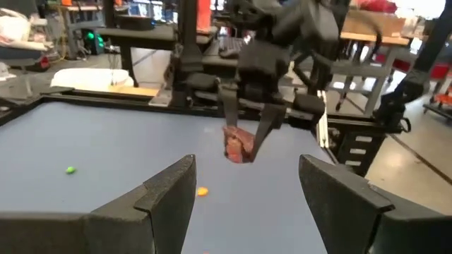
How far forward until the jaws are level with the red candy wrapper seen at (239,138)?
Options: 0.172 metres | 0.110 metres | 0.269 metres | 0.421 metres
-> 0.172 metres
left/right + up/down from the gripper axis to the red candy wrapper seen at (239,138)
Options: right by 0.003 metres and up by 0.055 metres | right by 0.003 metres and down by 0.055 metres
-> right by 0.003 metres and down by 0.055 metres
